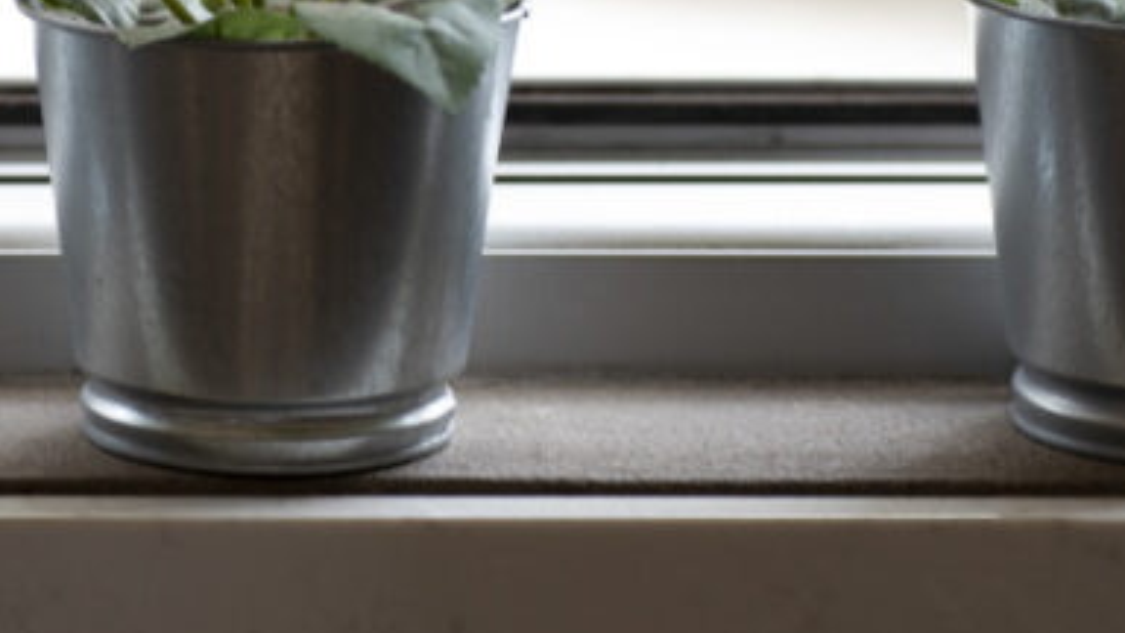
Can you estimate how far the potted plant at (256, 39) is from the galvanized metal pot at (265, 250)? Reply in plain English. Around 1.3 inches, point to point.
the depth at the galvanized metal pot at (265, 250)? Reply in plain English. 24.4 inches or so.
